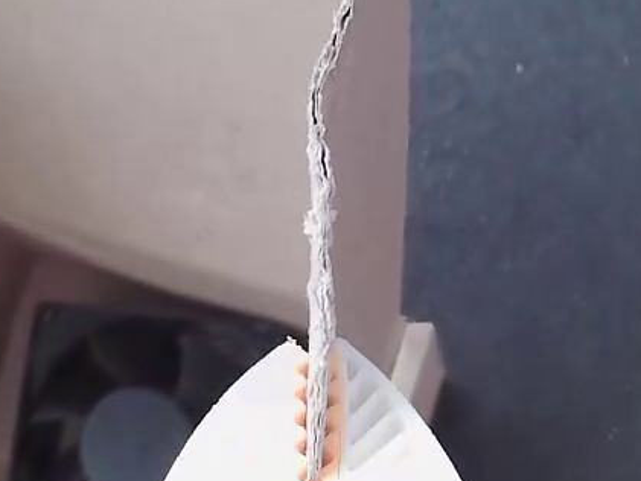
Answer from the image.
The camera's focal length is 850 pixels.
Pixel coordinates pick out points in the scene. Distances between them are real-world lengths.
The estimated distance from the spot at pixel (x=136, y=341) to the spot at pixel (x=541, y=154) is 6 in.
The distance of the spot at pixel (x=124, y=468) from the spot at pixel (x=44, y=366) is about 2 in.
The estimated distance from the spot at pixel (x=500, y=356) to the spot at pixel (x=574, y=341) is 1 in.
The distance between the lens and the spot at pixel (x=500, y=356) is 11 in.
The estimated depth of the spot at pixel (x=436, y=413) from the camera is 11 in.
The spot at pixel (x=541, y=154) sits 12 in from the camera.
